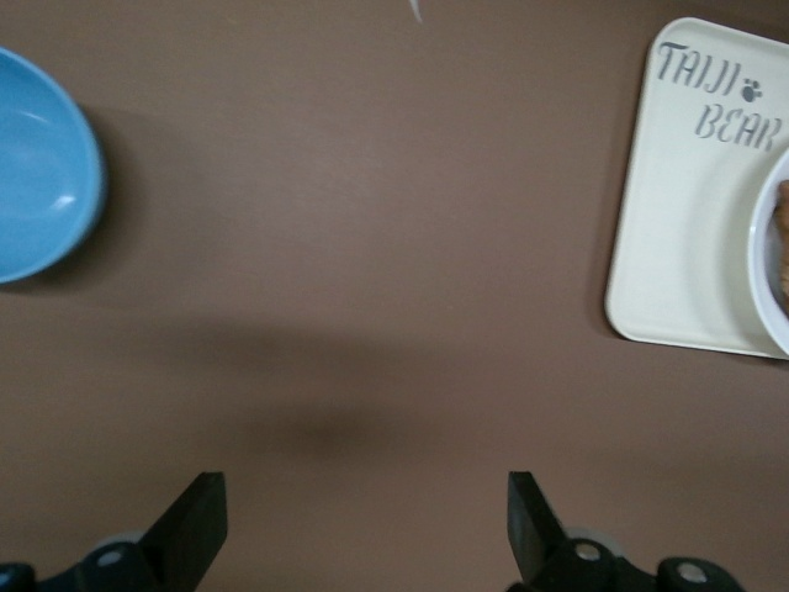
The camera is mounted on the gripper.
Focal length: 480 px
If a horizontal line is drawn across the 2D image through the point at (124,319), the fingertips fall below it.
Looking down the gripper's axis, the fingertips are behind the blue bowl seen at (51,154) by 15.3cm.
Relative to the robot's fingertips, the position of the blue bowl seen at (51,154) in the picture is higher.
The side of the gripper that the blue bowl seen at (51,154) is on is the left.
